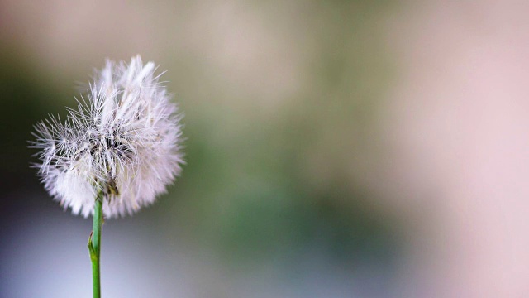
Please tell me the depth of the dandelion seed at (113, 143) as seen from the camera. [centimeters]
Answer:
12 cm.
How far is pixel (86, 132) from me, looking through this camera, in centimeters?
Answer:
13 cm.
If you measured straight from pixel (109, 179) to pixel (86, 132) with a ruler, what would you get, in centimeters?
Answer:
1 cm.
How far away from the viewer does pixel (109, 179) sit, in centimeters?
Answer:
12 cm.
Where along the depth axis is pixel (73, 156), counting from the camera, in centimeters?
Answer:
12 cm.
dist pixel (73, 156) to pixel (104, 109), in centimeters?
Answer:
1 cm.
